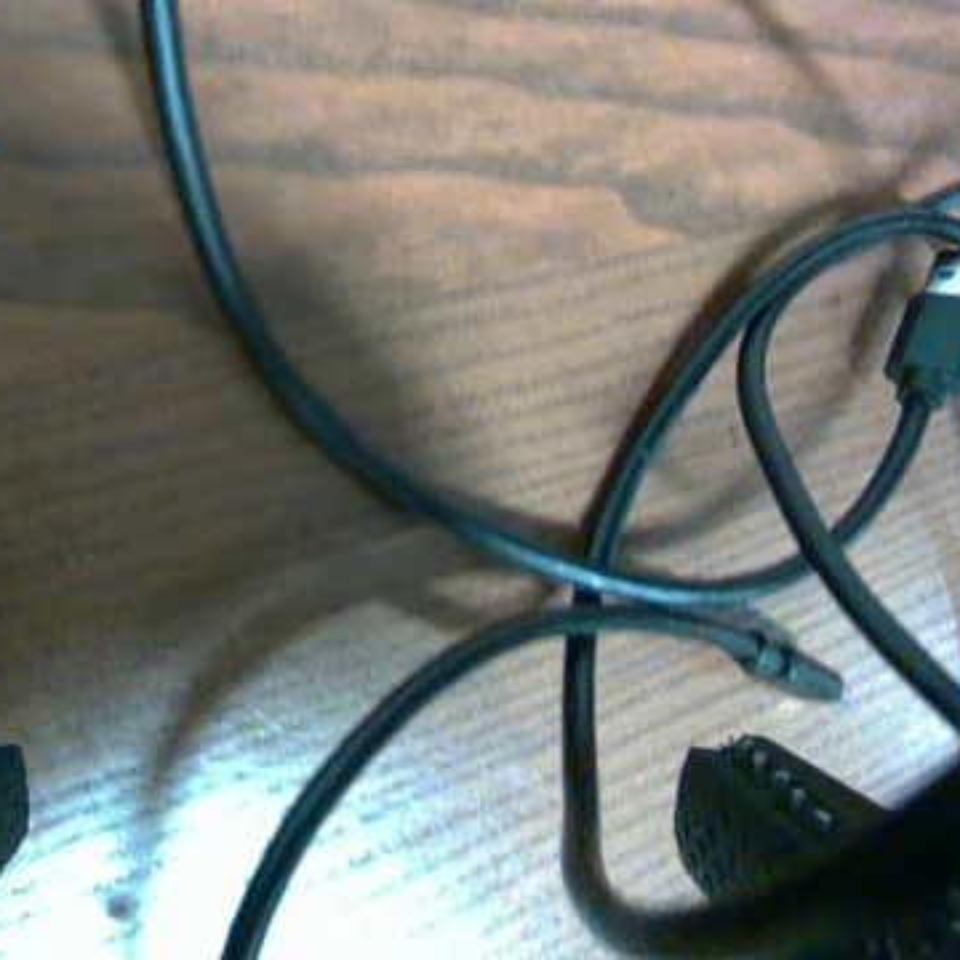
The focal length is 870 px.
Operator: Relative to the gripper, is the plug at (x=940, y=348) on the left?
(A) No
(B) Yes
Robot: (A) No
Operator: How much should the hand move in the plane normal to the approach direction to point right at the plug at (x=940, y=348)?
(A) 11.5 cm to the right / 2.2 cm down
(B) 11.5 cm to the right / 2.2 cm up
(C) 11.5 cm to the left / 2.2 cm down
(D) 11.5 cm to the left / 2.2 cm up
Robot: (B) 11.5 cm to the right / 2.2 cm up
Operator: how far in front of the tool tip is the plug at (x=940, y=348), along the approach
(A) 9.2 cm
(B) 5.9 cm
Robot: (A) 9.2 cm
